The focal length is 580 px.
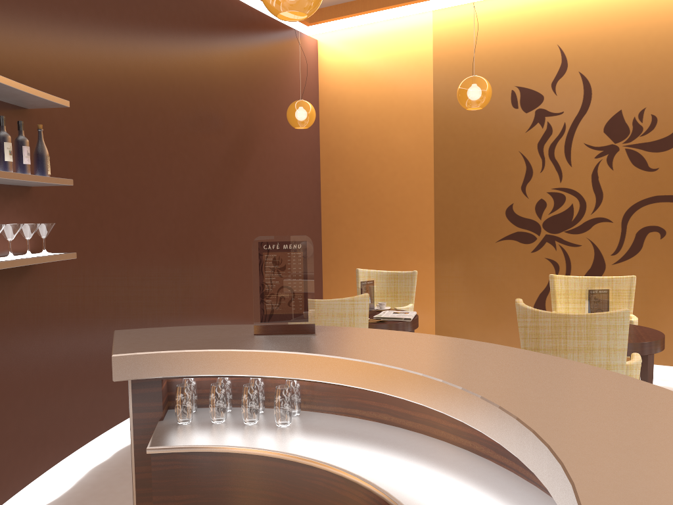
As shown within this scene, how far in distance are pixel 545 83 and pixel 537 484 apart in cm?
521

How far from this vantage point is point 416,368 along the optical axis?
186 cm

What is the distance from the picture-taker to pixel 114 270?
4.24 metres

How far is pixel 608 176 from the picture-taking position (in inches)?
226

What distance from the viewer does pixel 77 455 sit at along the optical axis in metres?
3.97

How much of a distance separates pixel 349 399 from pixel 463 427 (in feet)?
1.60

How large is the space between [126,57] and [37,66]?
3.37 ft

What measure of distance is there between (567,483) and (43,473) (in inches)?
131

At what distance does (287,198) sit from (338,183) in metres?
0.82

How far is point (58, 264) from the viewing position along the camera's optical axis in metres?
3.63

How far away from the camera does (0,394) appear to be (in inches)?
122

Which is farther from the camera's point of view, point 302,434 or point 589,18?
point 589,18

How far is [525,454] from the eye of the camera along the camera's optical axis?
135 cm

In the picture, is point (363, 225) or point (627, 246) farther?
point (363, 225)

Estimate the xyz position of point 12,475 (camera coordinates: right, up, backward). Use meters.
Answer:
(-1.77, -1.21, -3.17)

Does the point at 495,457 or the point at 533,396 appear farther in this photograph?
the point at 495,457

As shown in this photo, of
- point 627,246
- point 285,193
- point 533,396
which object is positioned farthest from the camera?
point 285,193

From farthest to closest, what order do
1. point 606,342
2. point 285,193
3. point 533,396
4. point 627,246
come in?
1. point 285,193
2. point 627,246
3. point 606,342
4. point 533,396

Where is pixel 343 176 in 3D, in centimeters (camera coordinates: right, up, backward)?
(9, 94, -724)

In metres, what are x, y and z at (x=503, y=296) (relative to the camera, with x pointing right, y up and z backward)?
(1.82, -0.48, -6.34)

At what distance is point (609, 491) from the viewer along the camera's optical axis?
102 cm

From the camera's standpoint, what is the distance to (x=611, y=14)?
565cm

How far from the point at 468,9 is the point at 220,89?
2.86m
